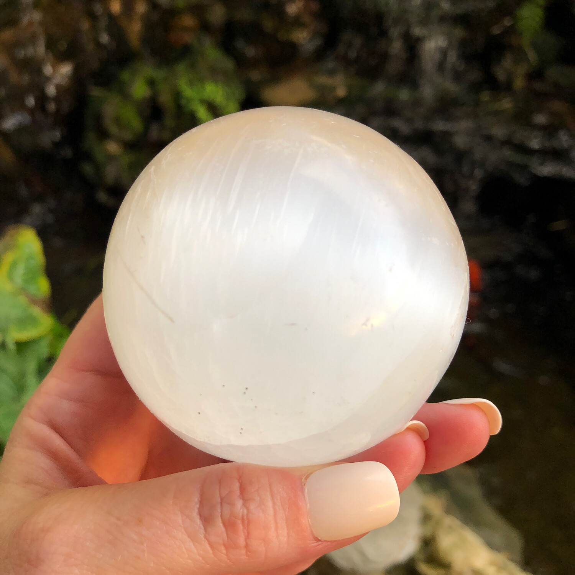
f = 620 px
The selenite sphere at pixel (285, 288) has a depth from the camera of 4.8 inches.
The distance from the camera to pixel (306, 401) is 5.0 inches.
The depth of pixel (390, 276) is 4.9 inches.
A string stretched from pixel (390, 276) to the selenite sphere at pixel (285, 288) would measure 0.9 inches.
The actual distance between pixel (213, 300) and pixel (141, 491) is close to 2.0 inches.
The distance from the camera to pixel (213, 300) is 4.9 inches.
